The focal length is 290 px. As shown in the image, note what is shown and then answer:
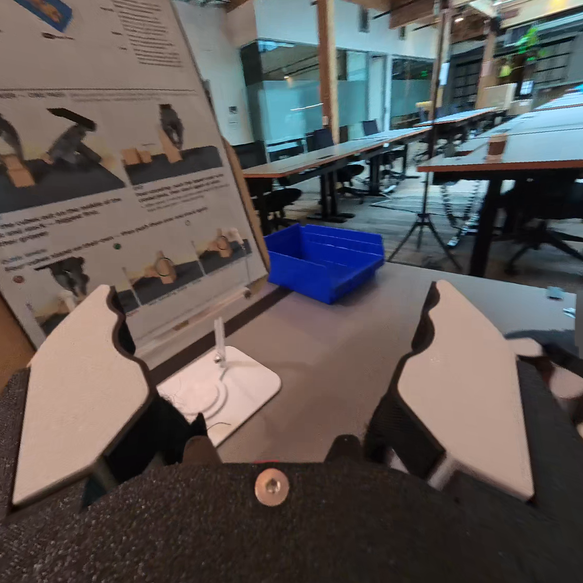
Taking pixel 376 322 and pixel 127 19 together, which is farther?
pixel 376 322

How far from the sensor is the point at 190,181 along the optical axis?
1.145ft

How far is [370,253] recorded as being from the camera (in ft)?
2.45

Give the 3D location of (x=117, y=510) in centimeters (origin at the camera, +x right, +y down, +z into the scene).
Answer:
(-2.9, 3.6, 4.6)

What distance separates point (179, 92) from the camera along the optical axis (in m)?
0.34

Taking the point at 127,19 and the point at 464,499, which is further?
the point at 127,19

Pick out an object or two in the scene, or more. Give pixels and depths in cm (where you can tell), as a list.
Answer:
- blue bin (323, 264)
- bench (356, 345): 52.1 cm
- tilted instruction board (79, 153): 26.6 cm

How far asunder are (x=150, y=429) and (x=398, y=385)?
6.2 centimetres

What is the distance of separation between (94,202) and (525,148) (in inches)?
84.40

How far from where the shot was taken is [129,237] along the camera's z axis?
30.0 cm

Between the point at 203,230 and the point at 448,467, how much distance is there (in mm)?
356

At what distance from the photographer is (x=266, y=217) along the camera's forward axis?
2.78 meters

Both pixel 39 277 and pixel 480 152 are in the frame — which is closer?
pixel 39 277

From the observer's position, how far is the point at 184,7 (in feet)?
13.51

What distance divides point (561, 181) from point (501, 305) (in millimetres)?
1733

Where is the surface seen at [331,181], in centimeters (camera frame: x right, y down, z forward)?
(47.3, -135.6, 354.3)

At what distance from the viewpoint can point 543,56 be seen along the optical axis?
17.018 feet

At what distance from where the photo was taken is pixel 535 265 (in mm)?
2057
